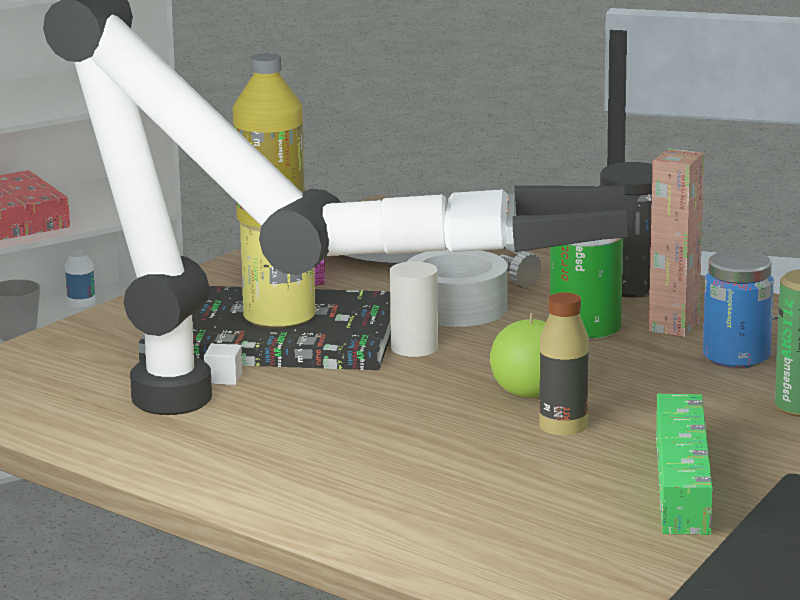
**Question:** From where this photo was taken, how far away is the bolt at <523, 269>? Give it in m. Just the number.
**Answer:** 2.76

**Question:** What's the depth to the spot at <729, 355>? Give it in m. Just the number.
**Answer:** 2.54

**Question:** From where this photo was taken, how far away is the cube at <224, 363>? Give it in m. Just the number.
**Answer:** 2.52

